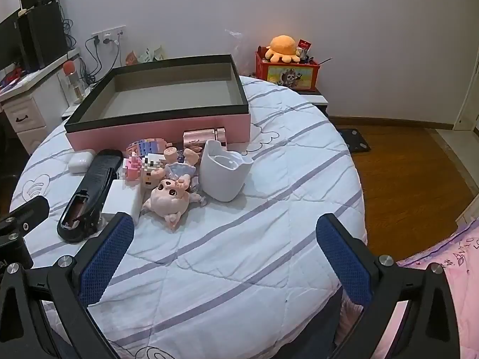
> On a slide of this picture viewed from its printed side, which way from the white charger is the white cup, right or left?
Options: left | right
right
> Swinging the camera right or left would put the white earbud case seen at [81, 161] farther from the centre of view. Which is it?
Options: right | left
right
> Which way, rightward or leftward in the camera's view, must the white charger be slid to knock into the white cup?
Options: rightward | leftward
rightward
